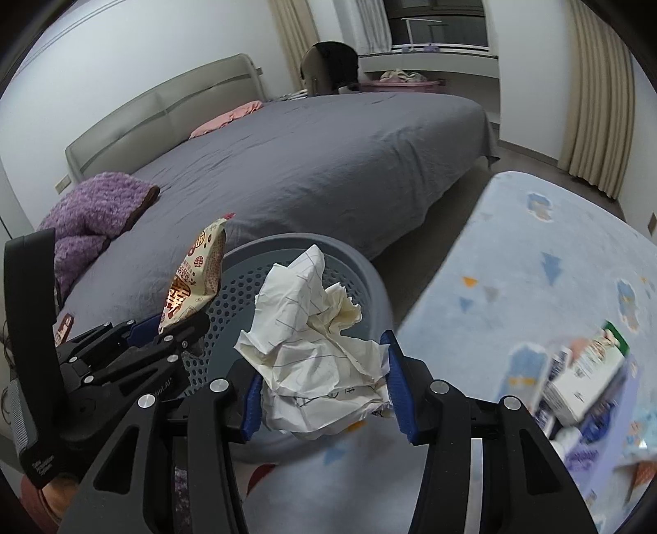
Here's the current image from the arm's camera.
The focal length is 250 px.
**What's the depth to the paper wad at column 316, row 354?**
9.9 centimetres

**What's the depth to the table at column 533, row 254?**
23.2 centimetres

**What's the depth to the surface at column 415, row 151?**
57.0 centimetres

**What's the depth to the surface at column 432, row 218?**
101.9 centimetres

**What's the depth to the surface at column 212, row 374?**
31.1 centimetres

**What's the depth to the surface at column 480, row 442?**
12.8 centimetres

